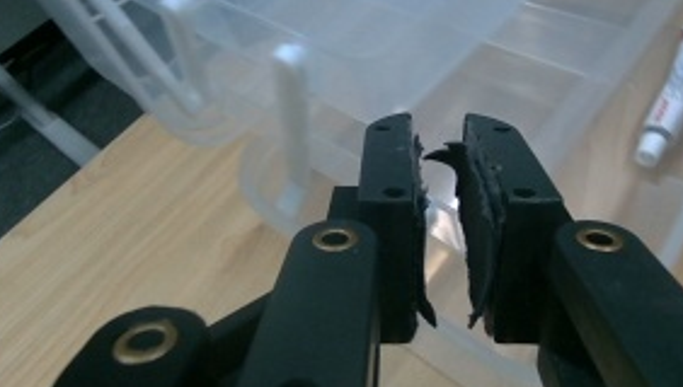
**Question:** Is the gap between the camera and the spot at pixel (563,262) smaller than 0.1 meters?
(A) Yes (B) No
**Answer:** A

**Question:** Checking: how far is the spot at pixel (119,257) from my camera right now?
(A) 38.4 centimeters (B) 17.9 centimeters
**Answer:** A

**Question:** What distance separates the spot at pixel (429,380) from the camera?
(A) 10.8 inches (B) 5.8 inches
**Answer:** A

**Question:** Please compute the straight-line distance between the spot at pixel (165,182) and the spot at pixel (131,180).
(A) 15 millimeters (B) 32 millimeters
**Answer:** B

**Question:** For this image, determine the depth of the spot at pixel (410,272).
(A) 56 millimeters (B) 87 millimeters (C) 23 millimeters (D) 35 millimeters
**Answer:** B

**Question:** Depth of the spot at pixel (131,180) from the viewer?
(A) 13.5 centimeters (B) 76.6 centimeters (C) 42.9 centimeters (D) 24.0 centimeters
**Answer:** C

